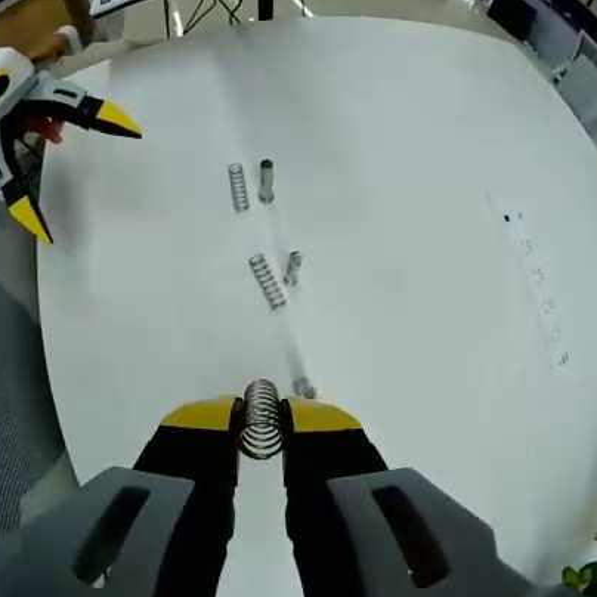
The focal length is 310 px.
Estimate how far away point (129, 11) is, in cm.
181.1
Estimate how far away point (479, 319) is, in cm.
27.2
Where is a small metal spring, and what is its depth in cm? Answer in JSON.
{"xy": [260, 265], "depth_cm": 29.6}
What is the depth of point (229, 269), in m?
0.295
